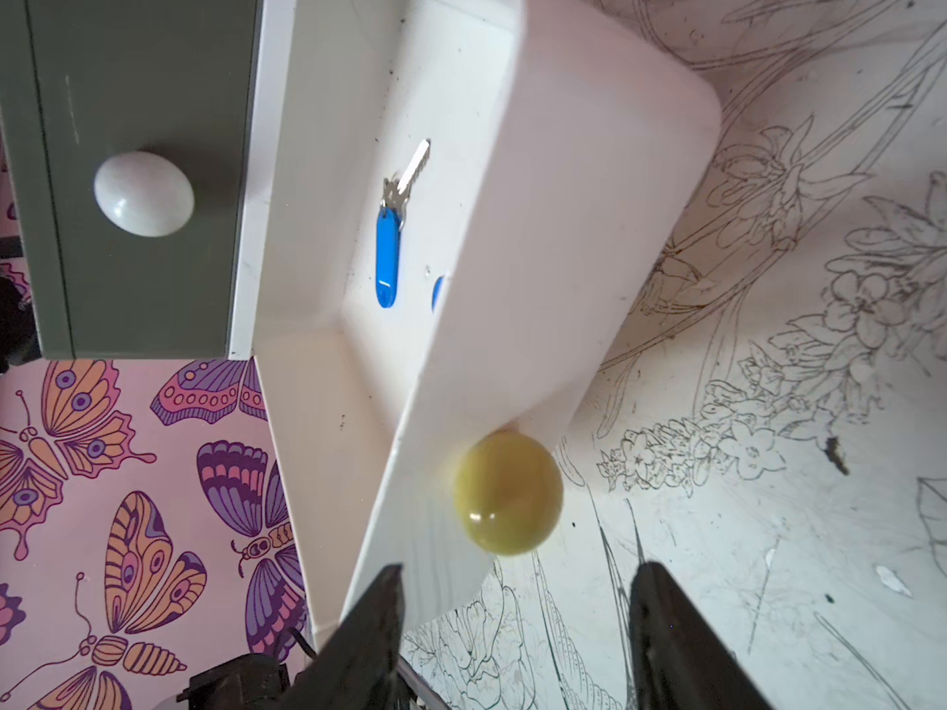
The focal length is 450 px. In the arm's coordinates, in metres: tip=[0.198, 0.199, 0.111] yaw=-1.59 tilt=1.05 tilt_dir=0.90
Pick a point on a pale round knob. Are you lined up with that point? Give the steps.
Pale round knob: at (142, 189)
Spot straight below the gripper: (768, 511)
Gap right in the picture ~ -0.126 m
Gap up in the picture ~ 0.105 m
Picture right, in the arm's axes = (cos(yaw), sin(yaw)) = (cos(-1.59), sin(-1.59)) = (-0.019, -1.000)
Picture up, in the arm's axes = (-sin(yaw), cos(yaw)) = (1.000, -0.019)
Move = gap right * picture right + gap up * picture up = -0.126 * (-0.019, -1.000) + 0.105 * (1.000, -0.019) = (0.107, 0.124) m
Target = tip + move = (0.198, 0.199) + (0.107, 0.124) = (0.305, 0.323) m
Distance to move = sqrt(0.107**2 + 0.124**2) = 0.164 m
Lined up (within 0.02 m)? 0.164 >= 0.02, so no
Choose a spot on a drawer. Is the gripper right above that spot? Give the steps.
Drawer: at (120, 31)
Spot straight below the gripper: (768, 511)
Gap right in the picture ~ -0.109 m
Gap up in the picture ~ 0.147 m
Picture right, in the arm's axes = (cos(yaw), sin(yaw)) = (cos(-1.59), sin(-1.59)) = (-0.019, -1.000)
Picture up, in the arm's axes = (-sin(yaw), cos(yaw)) = (1.000, -0.019)
Move = gap right * picture right + gap up * picture up = -0.109 * (-0.019, -1.000) + 0.147 * (1.000, -0.019) = (0.149, 0.106) m
Target = tip + move = (0.198, 0.199) + (0.149, 0.106) = (0.347, 0.305) m
Distance to move = sqrt(0.149**2 + 0.106**2) = 0.183 m
Lined up (within 0.02 m)? 0.183 >= 0.02, so no
